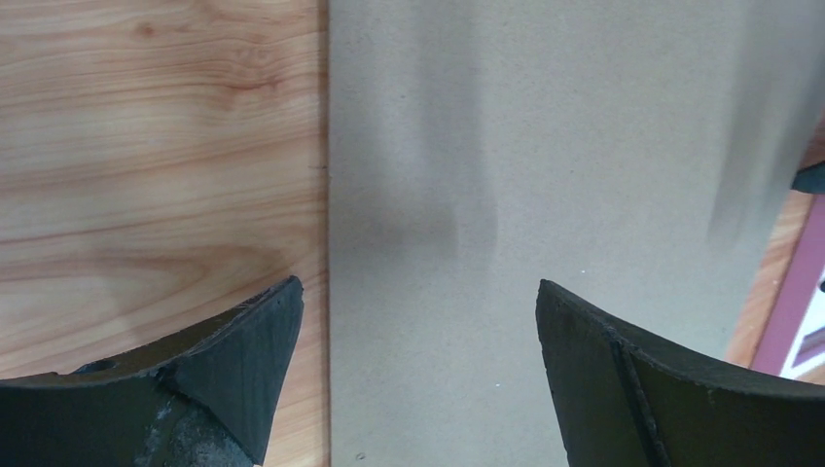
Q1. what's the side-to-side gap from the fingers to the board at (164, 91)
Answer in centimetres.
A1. That's 6.9 cm left.

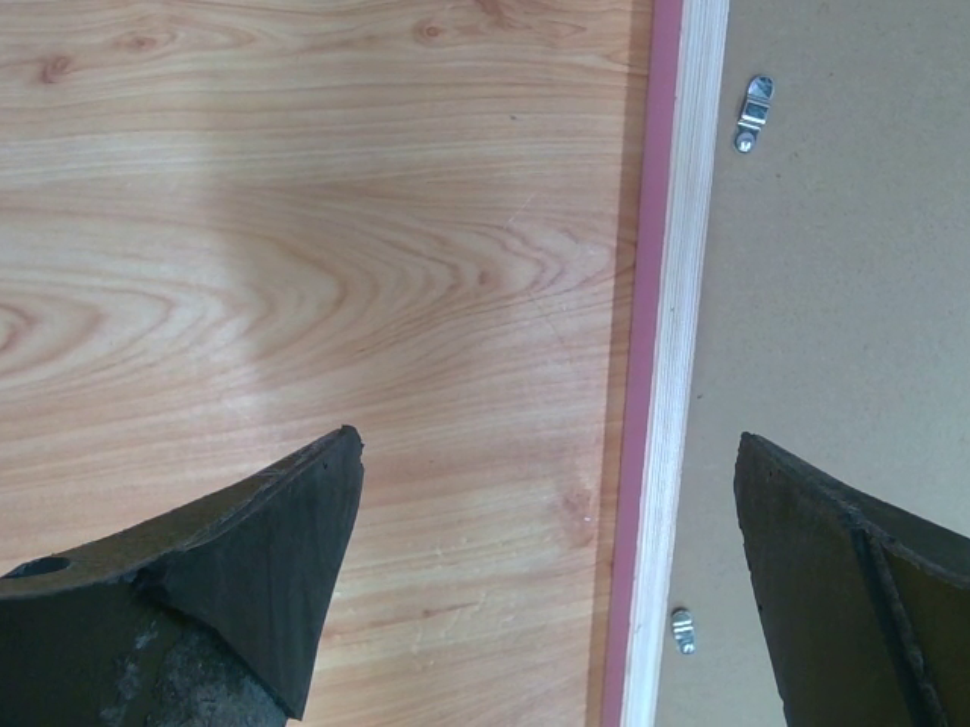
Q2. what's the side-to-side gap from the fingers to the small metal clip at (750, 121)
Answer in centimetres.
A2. That's 6.9 cm right.

